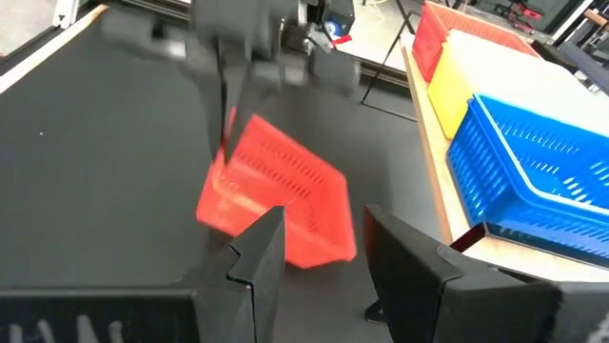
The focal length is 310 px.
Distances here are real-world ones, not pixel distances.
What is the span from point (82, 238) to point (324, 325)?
24.8 cm

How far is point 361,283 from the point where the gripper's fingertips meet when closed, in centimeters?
26.7

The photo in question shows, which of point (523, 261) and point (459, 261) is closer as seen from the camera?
point (459, 261)

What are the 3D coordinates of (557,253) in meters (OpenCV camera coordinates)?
(0.174, 0.058, 0.211)

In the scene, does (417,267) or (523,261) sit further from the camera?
(523,261)

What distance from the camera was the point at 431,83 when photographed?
14.68 inches

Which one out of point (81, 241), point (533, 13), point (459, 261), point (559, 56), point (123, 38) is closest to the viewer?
point (459, 261)

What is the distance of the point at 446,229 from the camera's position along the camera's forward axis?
9.54 inches

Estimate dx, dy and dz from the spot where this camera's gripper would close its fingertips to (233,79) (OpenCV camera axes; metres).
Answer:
(-0.062, -0.084, 0.118)

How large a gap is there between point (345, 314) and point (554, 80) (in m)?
0.34

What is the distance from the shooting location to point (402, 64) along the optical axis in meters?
0.73

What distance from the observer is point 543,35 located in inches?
140.07

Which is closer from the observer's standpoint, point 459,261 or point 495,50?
point 459,261

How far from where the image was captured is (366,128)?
1.817 feet

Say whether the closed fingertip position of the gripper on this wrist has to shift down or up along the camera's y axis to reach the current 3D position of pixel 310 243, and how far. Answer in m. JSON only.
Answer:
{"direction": "down", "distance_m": 0.049}

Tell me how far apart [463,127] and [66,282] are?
374mm

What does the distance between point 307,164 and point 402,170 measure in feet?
0.70

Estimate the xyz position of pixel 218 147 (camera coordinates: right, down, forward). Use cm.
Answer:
(-6.8, -1.8, 24.6)

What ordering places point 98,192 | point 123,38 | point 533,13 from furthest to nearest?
point 533,13, point 98,192, point 123,38

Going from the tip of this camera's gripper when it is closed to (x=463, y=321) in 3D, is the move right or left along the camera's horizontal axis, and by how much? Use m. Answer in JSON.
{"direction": "right", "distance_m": 0.018}

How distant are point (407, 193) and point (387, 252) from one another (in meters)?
0.41

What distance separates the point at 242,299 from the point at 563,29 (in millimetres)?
4552

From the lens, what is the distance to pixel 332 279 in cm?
34.0

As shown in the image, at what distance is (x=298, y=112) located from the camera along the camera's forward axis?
525mm

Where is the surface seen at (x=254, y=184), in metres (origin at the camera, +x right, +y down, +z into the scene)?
(-0.057, 0.017, 0.358)

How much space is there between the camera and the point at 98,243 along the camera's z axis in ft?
0.96

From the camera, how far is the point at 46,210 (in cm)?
29.9
